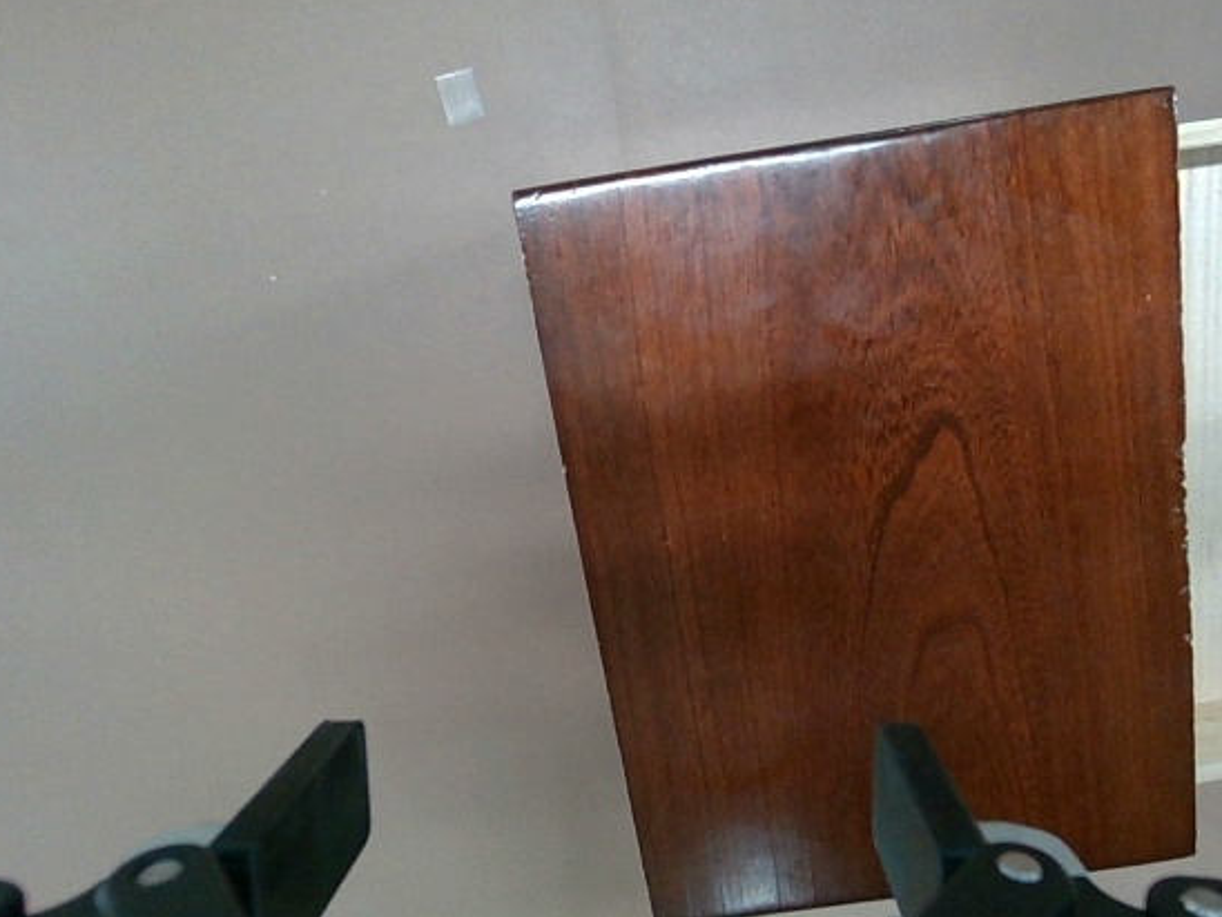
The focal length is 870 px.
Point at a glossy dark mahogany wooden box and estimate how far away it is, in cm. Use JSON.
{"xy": [864, 375], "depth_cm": 34.9}
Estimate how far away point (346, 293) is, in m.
0.550
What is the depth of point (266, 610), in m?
0.599
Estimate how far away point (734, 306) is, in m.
0.343
